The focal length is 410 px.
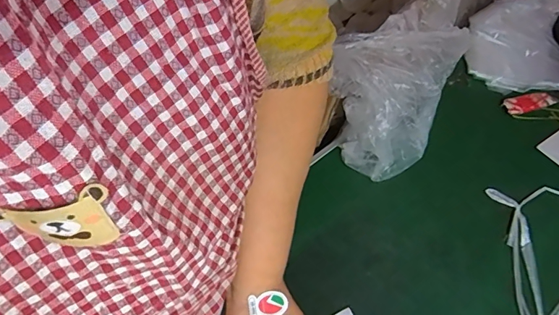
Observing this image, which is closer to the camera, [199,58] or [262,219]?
[199,58]

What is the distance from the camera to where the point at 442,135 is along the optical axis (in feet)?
1.78

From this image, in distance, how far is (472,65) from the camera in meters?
0.61

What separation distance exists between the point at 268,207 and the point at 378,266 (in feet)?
0.61

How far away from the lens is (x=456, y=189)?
1.673ft

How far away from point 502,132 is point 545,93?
3.46 inches

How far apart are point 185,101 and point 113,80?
37mm

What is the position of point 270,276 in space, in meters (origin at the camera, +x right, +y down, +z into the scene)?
(-0.008, 0.093, 0.337)

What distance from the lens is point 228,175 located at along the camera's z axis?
0.837ft

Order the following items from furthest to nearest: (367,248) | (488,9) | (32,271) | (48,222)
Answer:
1. (488,9)
2. (367,248)
3. (32,271)
4. (48,222)

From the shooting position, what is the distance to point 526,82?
577 millimetres

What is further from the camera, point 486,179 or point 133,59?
point 486,179

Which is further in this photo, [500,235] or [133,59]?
[500,235]

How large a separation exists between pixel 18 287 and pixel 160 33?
5.14 inches

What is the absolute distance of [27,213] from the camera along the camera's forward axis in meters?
0.16

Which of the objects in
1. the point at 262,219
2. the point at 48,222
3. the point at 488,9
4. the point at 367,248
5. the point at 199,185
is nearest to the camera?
the point at 48,222

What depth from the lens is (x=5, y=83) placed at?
0.13 metres

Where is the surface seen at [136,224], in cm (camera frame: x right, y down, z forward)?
(-6.5, 2.9, 18.7)

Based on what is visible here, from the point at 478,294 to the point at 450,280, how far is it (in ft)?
0.09

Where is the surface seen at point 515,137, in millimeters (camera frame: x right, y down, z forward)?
(307, -27, 545)

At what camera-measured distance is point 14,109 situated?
132mm

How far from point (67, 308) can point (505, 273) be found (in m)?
0.42

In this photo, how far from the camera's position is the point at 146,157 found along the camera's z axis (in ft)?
0.66
